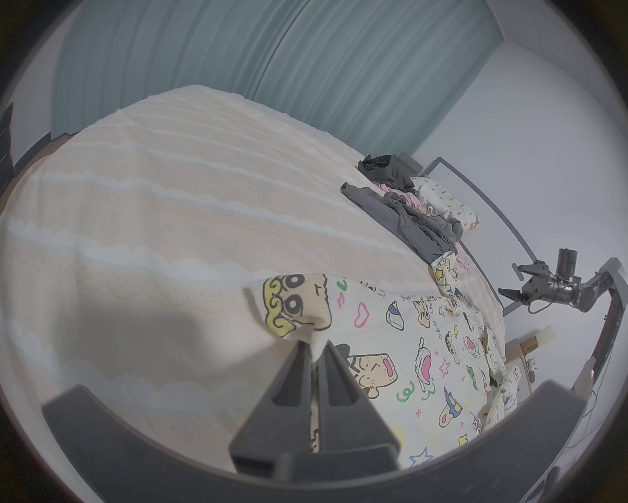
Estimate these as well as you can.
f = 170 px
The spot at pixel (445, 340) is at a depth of 174 mm.
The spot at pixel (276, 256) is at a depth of 141 mm.
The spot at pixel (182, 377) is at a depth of 58 mm.
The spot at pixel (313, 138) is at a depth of 564 mm.
